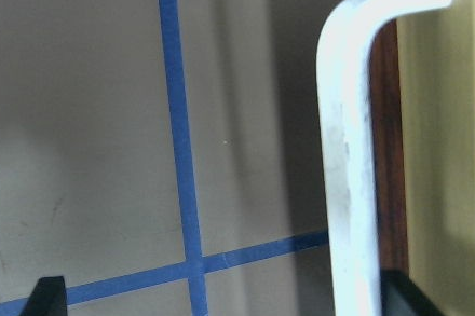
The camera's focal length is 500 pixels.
Where would you grab the pale metal handle at column 345, row 169, its right or left side, to pull it in toward the middle of the image? left
Which way should the gripper drift, left or right, to bump into the brass plate at column 444, row 115? right
If the image is split into two equal columns numbered 0 and 1 from the right, which holds the pale metal handle at column 345, row 169, column 1 or column 0? column 0
